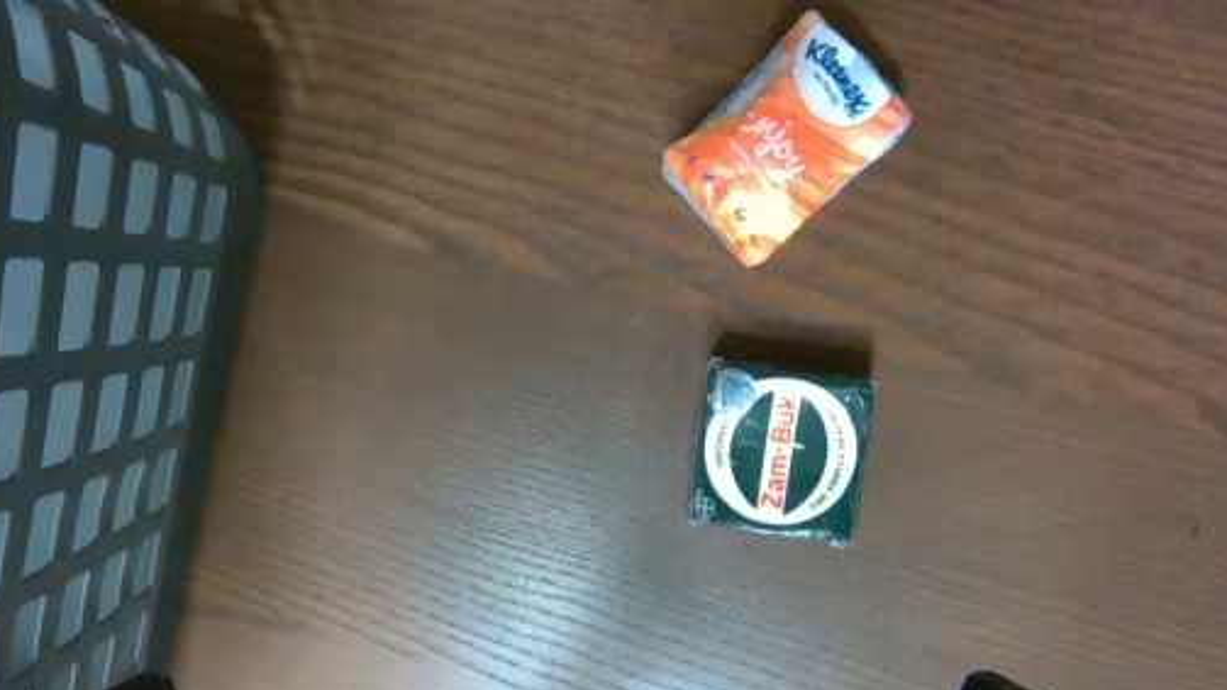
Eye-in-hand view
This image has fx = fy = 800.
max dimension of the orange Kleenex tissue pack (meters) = 0.08
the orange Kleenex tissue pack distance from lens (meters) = 0.27
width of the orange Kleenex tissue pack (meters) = 0.05
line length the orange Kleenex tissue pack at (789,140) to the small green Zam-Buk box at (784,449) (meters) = 0.11
